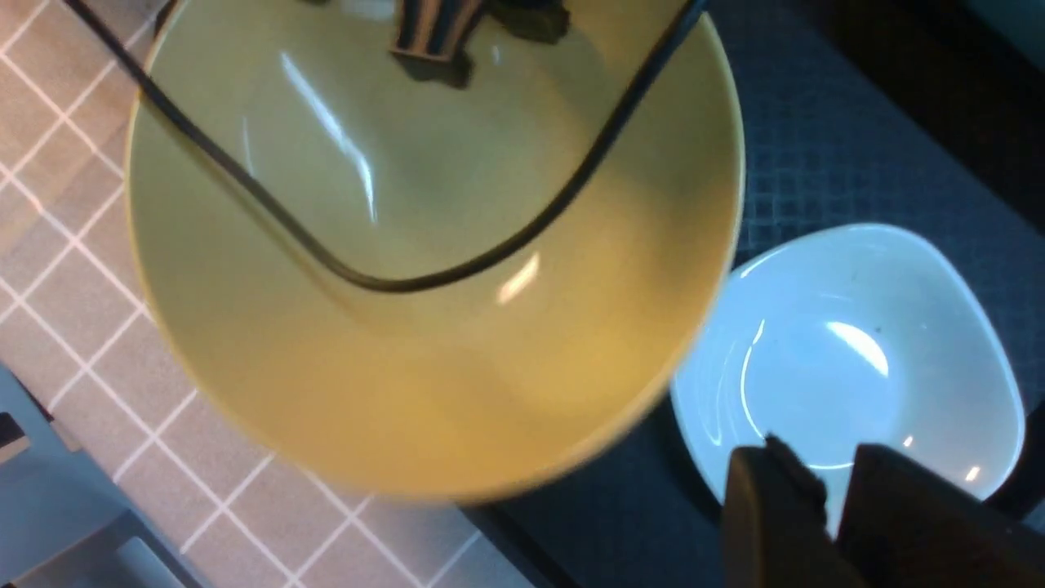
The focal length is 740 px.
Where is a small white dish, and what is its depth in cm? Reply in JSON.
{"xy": [848, 350], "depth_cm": 31.5}
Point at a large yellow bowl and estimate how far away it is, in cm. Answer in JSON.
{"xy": [432, 327], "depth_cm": 32.9}
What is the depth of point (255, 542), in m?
0.353
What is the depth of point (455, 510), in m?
0.344
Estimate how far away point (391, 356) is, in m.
0.315
